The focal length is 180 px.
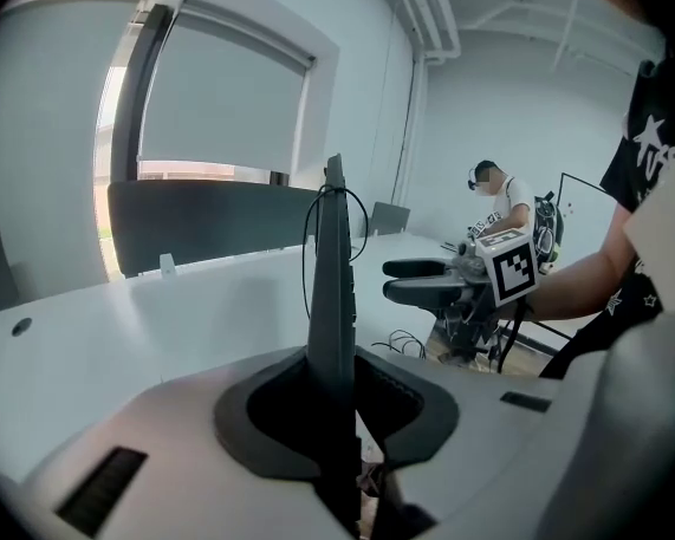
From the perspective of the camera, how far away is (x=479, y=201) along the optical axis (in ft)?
4.490

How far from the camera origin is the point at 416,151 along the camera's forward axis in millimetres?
1432

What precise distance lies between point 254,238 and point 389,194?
1.312 meters

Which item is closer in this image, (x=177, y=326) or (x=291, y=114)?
(x=177, y=326)

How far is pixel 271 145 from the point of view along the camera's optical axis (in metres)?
0.688

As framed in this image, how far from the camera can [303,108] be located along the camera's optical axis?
27.63 inches

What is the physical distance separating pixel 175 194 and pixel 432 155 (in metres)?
2.007

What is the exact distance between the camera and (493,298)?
0.173 m

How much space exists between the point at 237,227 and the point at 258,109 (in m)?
0.565

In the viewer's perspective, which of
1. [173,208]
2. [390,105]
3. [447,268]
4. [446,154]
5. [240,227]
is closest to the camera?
[447,268]

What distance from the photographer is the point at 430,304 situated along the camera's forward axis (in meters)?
0.171

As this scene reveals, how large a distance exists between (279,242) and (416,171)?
1637 millimetres

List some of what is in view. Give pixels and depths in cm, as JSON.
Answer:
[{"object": "keyboard", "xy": [332, 267], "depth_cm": 11.3}]

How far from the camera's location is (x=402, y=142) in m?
1.346

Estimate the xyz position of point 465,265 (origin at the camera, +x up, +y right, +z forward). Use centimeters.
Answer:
(0.5, 16.3, 20.2)

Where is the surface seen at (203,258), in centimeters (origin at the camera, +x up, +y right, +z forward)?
(3.1, -38.9, 44.3)

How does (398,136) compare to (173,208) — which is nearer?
(173,208)

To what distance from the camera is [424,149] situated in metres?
1.482
